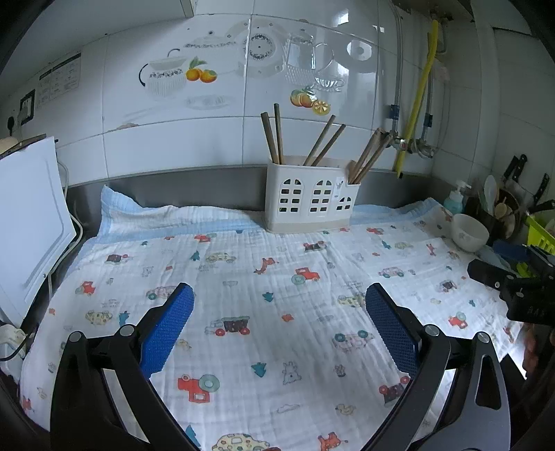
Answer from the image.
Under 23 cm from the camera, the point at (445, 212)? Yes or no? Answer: No.
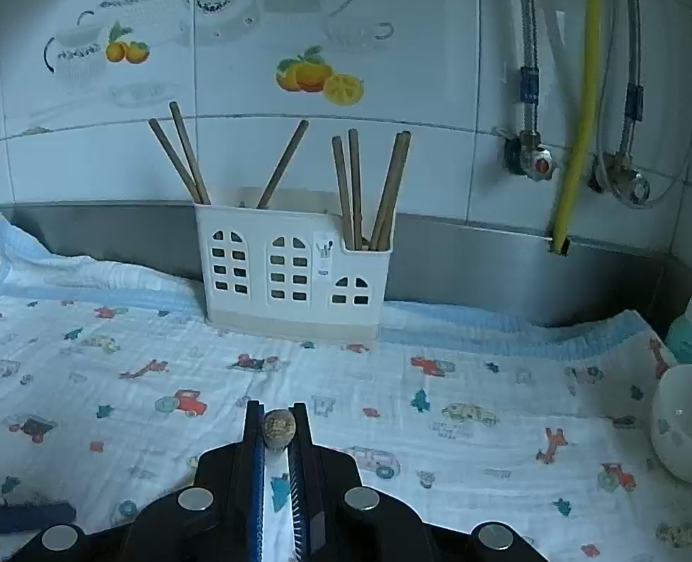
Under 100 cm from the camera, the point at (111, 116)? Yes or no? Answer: Yes.
